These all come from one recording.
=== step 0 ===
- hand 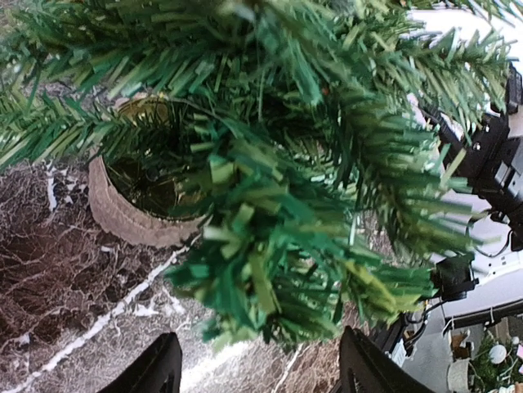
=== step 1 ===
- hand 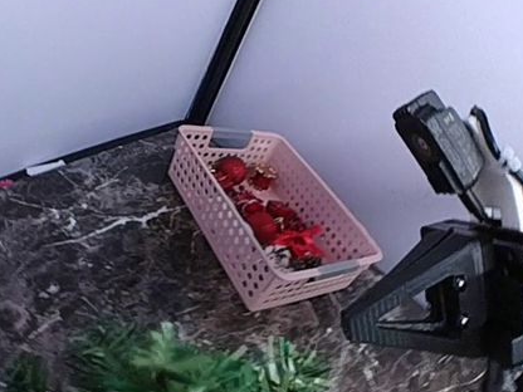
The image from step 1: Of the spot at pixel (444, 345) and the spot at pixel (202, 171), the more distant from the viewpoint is the spot at pixel (202, 171).
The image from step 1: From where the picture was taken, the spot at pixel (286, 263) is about 59.7 cm away.
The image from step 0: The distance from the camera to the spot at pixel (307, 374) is 27.1 cm.
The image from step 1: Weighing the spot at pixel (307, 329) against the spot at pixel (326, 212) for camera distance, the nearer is the spot at pixel (307, 329).
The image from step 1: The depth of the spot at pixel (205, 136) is 66.4 cm.
